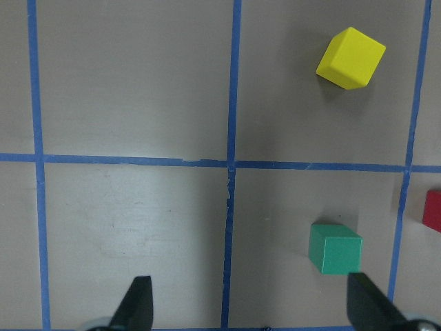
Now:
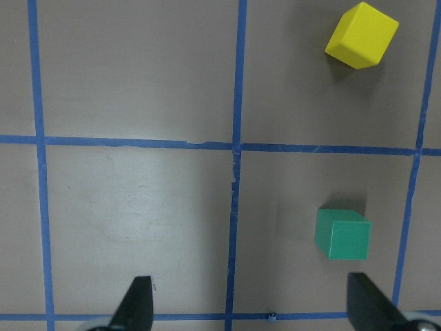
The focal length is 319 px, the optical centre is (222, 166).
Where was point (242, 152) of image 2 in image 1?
[237, 169]
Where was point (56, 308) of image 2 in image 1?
[52, 323]
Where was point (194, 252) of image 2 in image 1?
[190, 267]
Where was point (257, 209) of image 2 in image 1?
[251, 225]
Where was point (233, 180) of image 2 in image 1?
[228, 196]
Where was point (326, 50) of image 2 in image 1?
[317, 72]
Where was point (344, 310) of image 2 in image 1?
[338, 325]
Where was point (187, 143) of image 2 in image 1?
[183, 160]
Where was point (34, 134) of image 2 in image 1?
[33, 152]
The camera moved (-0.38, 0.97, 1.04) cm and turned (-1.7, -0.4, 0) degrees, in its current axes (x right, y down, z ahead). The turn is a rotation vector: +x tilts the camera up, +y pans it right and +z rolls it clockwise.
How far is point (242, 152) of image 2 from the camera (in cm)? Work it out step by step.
Match in image 1: (237, 169)
Lens distortion: small
Corrected for the turn = (237, 169) rotated by (1.7, 0.4, 0) degrees = (239, 160)
Parallax in y = 160 - 152 = 8 px, too small to triangulate
Depth ≈ 40.6 cm
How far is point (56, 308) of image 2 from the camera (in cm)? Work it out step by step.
Match in image 1: (52, 323)
Lens distortion: small
Corrected for the turn = (52, 323) rotated by (1.7, 0.4, 0) degrees = (57, 311)
Parallax in y = 311 - 308 = 3 px, too small to triangulate
Depth ≈ 42.5 cm
